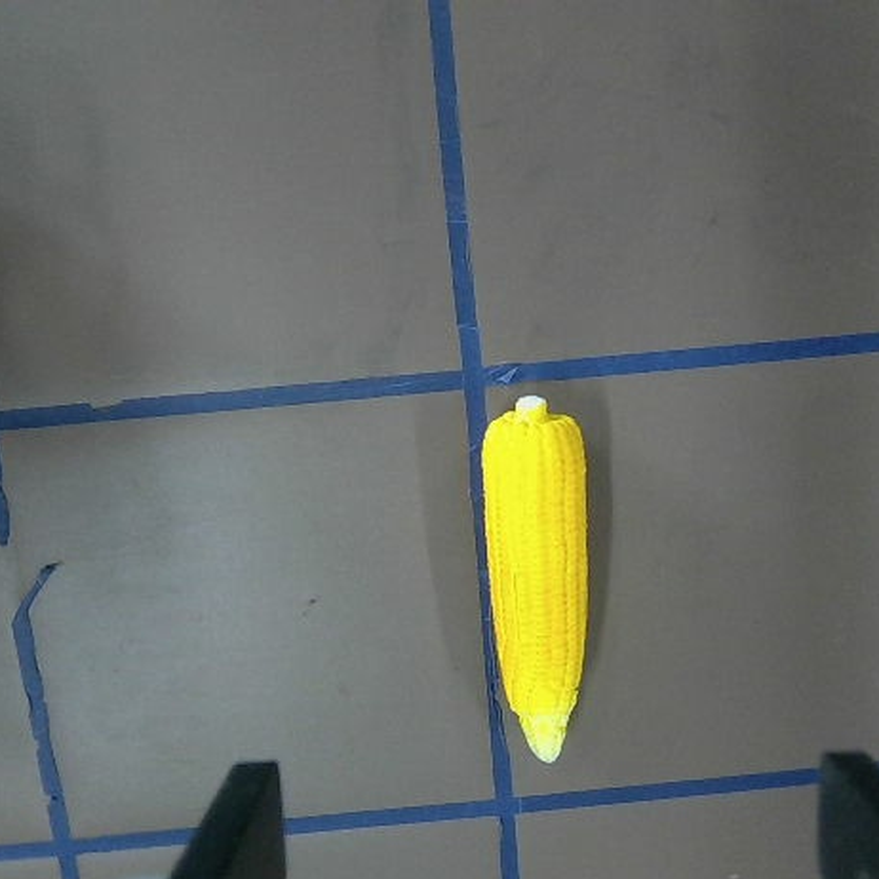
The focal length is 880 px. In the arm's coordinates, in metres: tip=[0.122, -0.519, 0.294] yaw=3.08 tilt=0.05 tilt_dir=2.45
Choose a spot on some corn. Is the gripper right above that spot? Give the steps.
Corn: at (533, 455)
Going straight down, the gripper lands at: (488, 509)
Gap right in the picture ≈ 0.020 m
Gap up in the picture ≈ 0.027 m
Picture right, in the arm's axes = (cos(yaw), sin(yaw)) = (cos(3.08), sin(3.08)) = (-0.998, 0.062)
Picture up, in the arm's axes = (-sin(yaw), cos(yaw)) = (-0.062, -0.998)
Move = gap right × picture right + gap up × picture up = 0.020 × (-0.998, 0.062) + 0.027 × (-0.062, -0.998) = (-0.022, -0.026) m
Target = tip + move = (0.122, -0.519) + (-0.022, -0.026) = (0.100, -0.545) m
Distance to move = √((-0.022)² + (-0.026)²) = 0.034 m
Lined up (within 0.02 m)? 0.034 ≥ 0.02, so no
